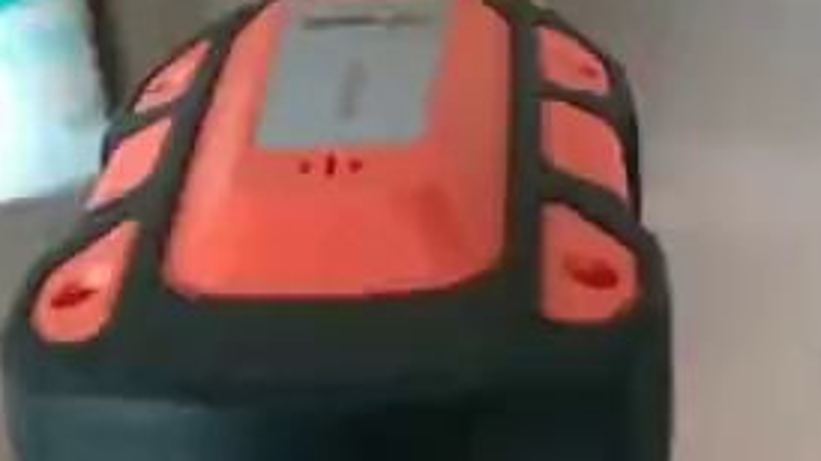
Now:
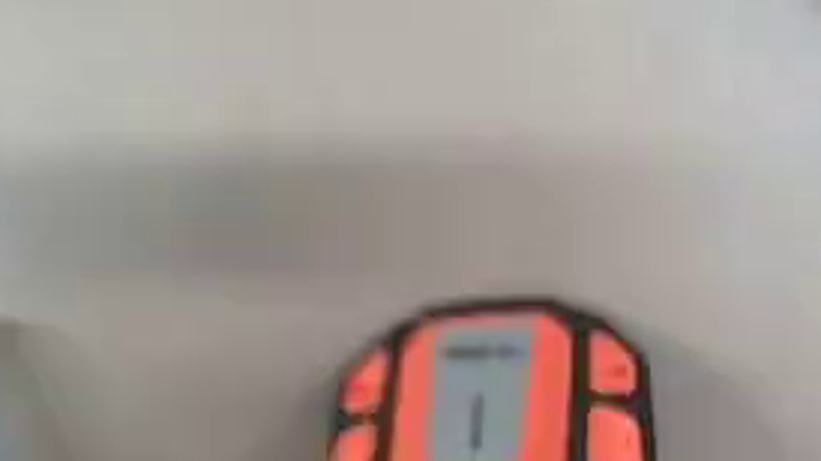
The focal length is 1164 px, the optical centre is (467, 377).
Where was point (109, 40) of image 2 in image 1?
out of view
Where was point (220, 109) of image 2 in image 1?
out of view
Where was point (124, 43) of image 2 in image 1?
out of view
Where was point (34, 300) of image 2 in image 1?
out of view
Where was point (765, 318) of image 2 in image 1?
out of view
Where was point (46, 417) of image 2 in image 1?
out of view
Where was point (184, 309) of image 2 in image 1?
out of view
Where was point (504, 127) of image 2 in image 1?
out of view
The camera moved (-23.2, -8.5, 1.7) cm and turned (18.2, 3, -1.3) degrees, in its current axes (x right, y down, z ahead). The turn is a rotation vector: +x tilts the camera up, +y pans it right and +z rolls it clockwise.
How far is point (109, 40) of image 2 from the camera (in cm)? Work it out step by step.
In image 1: out of view, so can't triangulate
Depth ≈ 23.2 cm
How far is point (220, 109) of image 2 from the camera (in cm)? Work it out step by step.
In image 1: out of view, so can't triangulate
Depth ≈ 23.3 cm
